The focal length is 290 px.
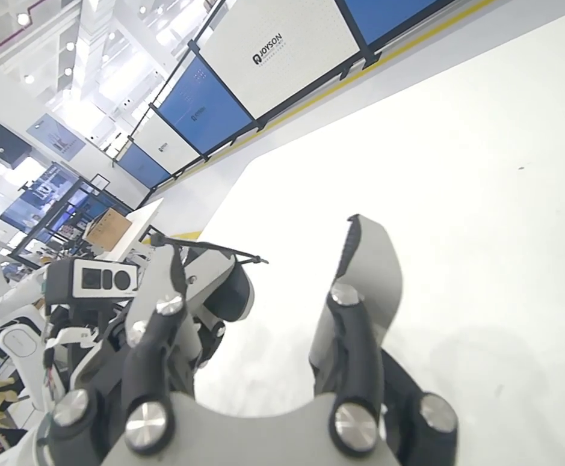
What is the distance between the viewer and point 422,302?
0.733 ft

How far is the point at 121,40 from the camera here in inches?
183.25

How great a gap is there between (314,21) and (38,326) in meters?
2.614

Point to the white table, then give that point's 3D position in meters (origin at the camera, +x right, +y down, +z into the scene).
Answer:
(474, 178), at (0.174, -0.049, 0.264)

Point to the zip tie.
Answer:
[224, 249]

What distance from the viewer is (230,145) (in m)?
3.168

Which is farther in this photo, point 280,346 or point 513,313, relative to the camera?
point 280,346

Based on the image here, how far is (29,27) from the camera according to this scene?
4.005 meters

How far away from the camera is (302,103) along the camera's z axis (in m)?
2.468

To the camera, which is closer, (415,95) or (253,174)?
(415,95)

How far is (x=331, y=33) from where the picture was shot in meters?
2.057

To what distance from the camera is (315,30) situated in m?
2.074

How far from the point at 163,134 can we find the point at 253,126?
4.381 feet

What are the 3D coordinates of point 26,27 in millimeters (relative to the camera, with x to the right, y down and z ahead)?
(-4017, -3220, 3987)

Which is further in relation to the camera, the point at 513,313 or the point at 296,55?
the point at 296,55

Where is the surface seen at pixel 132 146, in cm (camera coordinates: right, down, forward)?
(-219.6, -127.6, 384.9)

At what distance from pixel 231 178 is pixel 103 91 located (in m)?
4.183

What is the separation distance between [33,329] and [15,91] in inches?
173.42

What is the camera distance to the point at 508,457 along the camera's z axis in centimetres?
14.6
